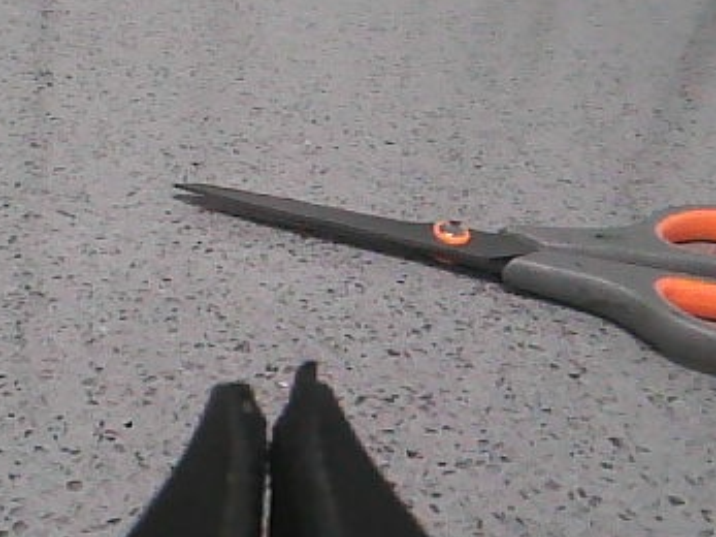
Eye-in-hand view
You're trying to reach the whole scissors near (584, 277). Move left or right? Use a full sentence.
To line up with the whole scissors near (584, 277), the gripper must shift right.
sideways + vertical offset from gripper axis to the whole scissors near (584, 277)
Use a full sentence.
Aligning the claw with the whole scissors near (584, 277) in the gripper's frame takes 8.6 cm right and 5.2 cm down.
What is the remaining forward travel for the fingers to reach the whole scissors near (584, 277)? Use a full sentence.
Projected onto the approach axis, the distance from the fingertips to the whole scissors near (584, 277) comes to 14.8 cm.
